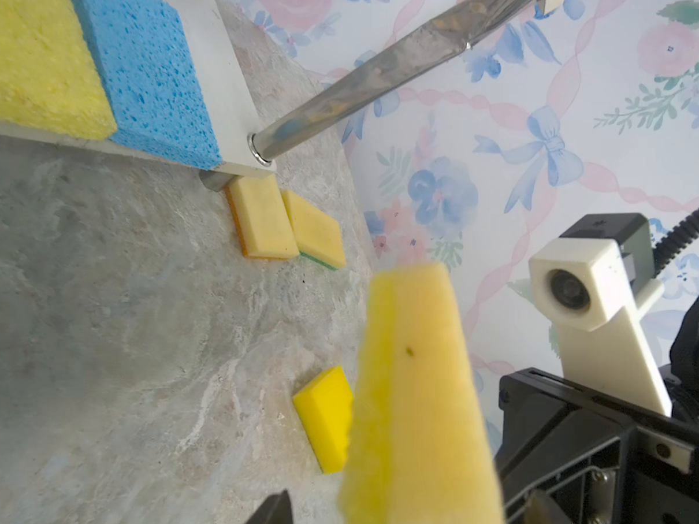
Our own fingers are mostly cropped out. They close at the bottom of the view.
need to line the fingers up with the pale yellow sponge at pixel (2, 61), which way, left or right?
Left, judging by the image.

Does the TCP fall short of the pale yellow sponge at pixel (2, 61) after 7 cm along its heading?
Yes.

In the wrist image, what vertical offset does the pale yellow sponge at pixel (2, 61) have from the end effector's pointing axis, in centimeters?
The pale yellow sponge at pixel (2, 61) is 9.6 cm up.

